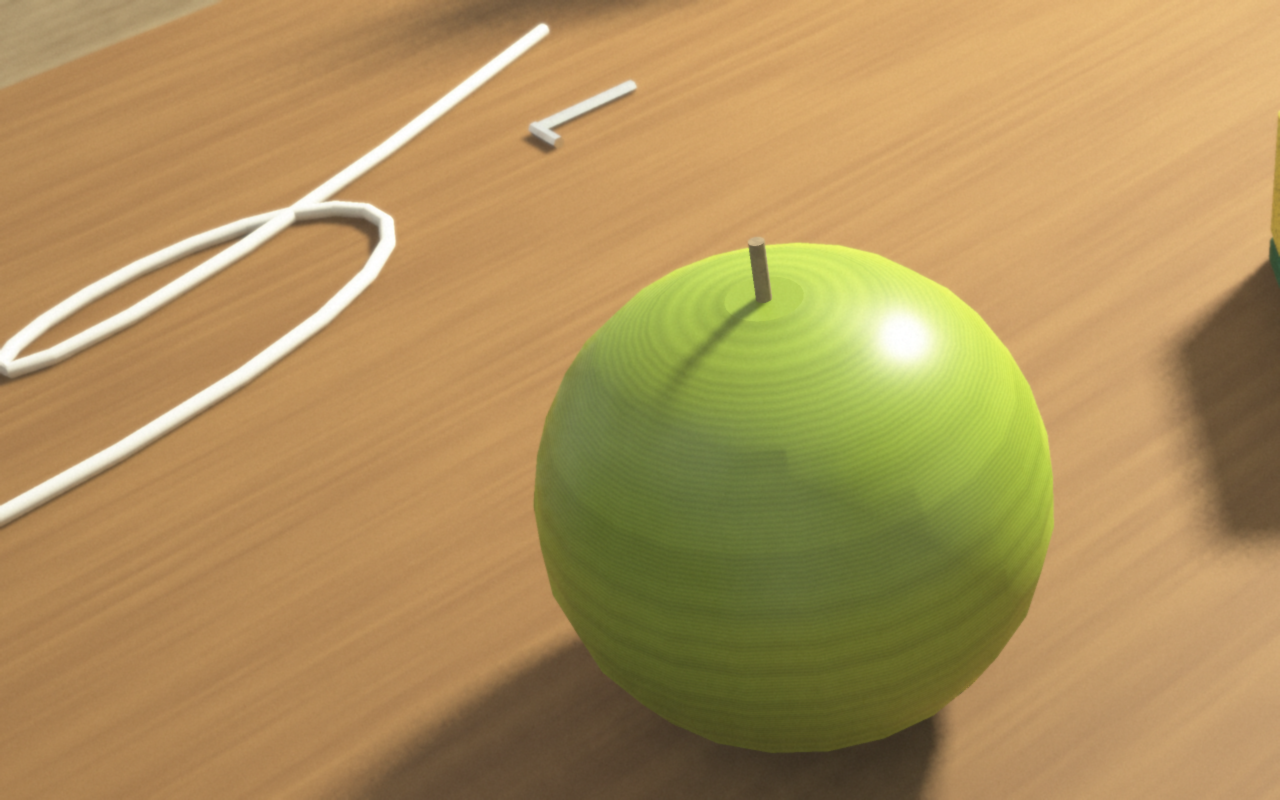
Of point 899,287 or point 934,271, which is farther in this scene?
point 934,271

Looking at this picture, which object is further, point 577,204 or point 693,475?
point 577,204

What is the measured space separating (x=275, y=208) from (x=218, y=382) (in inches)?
3.43

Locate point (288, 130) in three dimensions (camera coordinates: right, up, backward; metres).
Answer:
(-0.104, 0.080, -0.515)

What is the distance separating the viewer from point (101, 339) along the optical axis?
0.435m

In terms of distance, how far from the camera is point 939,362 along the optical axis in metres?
0.257

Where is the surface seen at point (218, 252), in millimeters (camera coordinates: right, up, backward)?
(-112, 39, -463)

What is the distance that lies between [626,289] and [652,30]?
5.65 inches

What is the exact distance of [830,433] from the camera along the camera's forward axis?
247 millimetres

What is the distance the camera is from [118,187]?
1.650 ft

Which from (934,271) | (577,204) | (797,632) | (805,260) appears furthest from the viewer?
(577,204)

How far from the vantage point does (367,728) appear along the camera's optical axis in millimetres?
314

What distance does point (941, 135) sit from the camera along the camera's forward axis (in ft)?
1.485

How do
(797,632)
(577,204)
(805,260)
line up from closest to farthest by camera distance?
(797,632) → (805,260) → (577,204)

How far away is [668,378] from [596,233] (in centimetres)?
18.7

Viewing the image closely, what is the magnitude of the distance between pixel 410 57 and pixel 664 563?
1.077 feet

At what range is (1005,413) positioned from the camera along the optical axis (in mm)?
261

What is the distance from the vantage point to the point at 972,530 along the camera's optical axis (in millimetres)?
252

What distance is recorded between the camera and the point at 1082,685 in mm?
295

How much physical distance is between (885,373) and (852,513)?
0.072 feet

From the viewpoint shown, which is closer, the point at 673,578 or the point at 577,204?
the point at 673,578

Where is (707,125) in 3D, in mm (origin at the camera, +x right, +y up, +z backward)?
(18, 75, -477)

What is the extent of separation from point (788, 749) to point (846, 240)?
0.175 m
